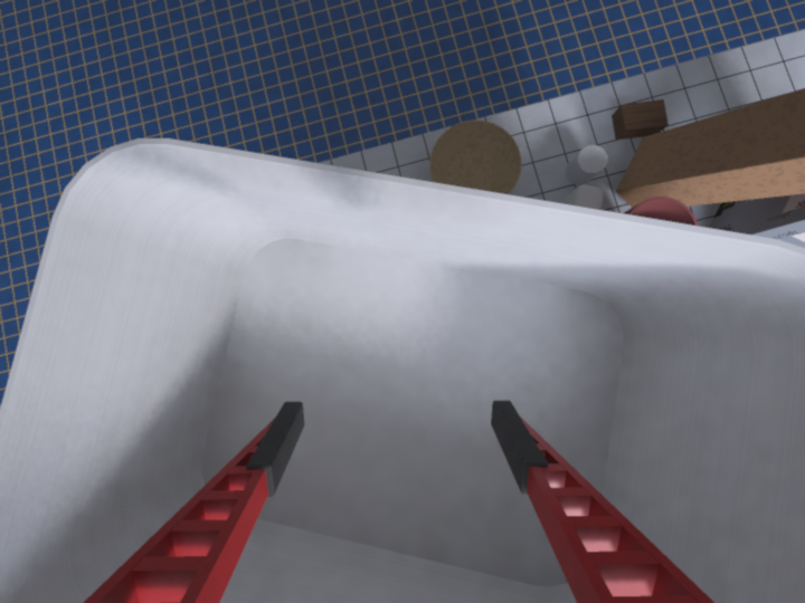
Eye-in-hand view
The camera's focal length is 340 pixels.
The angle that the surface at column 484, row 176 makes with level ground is 0 deg.
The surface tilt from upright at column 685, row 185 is 0 deg.
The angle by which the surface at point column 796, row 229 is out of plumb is 0 deg.
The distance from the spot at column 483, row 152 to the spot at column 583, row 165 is 91 mm.
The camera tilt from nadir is 5 deg.
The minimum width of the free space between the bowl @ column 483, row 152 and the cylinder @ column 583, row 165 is 49 mm.
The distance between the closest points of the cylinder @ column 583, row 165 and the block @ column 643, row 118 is 35 mm.
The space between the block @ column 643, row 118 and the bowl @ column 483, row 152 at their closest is 102 mm.
